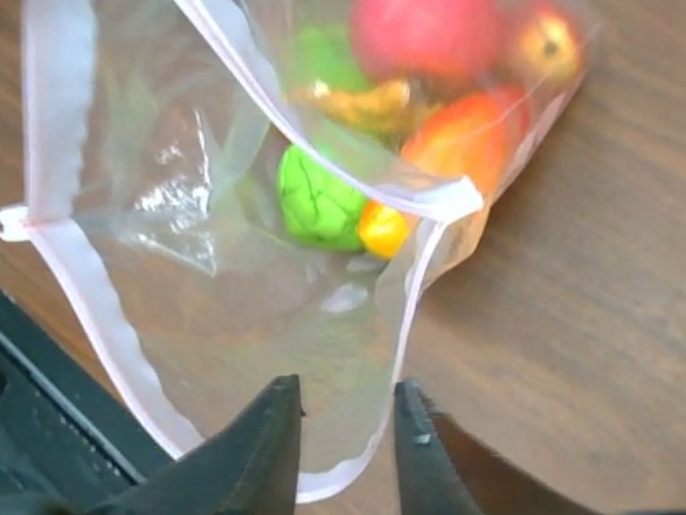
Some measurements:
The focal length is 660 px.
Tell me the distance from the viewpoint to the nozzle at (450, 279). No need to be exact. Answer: Nozzle not visible
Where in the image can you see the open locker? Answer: No open locker in this image
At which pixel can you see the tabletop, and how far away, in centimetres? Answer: (675, 232), 37 centimetres
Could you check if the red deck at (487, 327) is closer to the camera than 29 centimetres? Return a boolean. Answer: No red deck in this image
